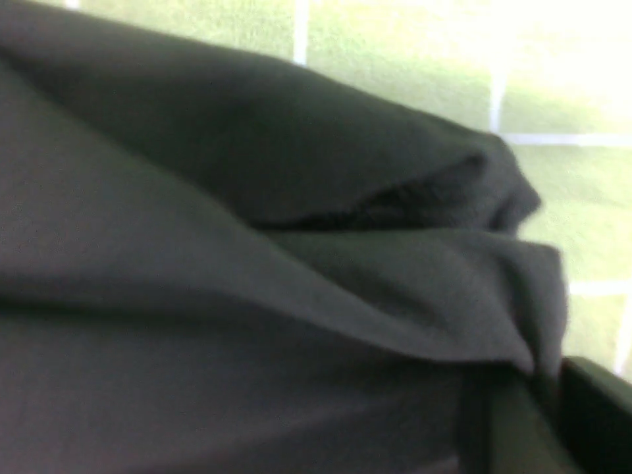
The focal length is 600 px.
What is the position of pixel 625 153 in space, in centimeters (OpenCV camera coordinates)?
(7.5, -2.0, 14.7)

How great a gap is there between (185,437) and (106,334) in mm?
29

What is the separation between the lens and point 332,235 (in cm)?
12.9

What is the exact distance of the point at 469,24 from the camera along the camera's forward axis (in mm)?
132

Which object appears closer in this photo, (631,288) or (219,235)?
(219,235)

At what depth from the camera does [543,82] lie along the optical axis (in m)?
0.139

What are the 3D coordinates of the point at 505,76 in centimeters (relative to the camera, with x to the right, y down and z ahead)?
(4.3, -3.6, 13.7)

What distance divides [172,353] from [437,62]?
0.285 feet

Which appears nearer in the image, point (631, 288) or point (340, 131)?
point (340, 131)

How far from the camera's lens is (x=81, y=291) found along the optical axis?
0.125m

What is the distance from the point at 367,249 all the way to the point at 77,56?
0.230 feet

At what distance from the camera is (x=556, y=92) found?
0.459 ft

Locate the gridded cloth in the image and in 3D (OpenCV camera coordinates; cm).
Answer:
(604, 218), at (7.2, -0.5, 15.1)

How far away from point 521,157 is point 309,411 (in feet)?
0.255

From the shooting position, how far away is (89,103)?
0.122m

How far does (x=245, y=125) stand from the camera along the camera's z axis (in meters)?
0.126

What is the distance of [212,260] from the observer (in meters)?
0.124

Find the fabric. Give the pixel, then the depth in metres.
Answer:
(143, 264), 0.122 metres

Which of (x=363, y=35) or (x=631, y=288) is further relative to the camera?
(x=631, y=288)
